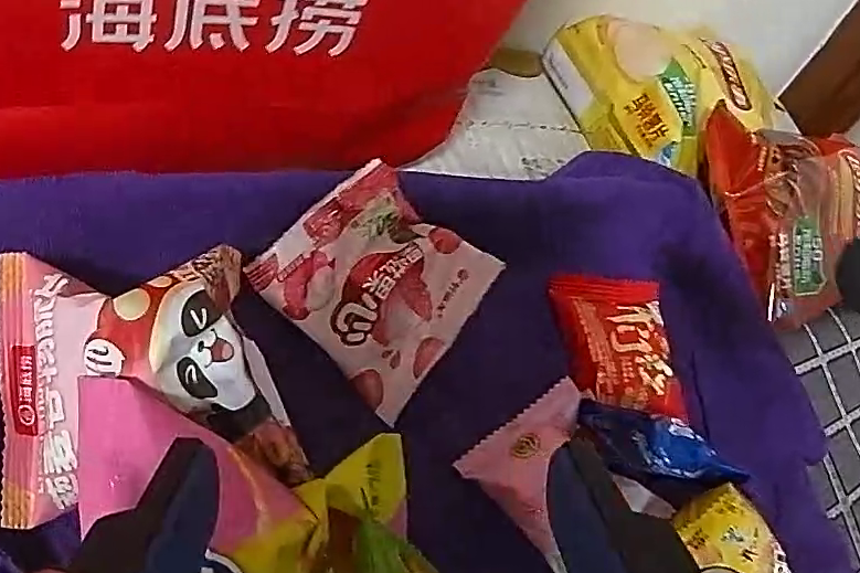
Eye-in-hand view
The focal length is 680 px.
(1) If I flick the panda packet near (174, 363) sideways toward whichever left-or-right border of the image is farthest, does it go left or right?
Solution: Right
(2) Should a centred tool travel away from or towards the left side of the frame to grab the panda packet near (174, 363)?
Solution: Towards
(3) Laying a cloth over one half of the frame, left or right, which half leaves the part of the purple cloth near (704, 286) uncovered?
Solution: Left
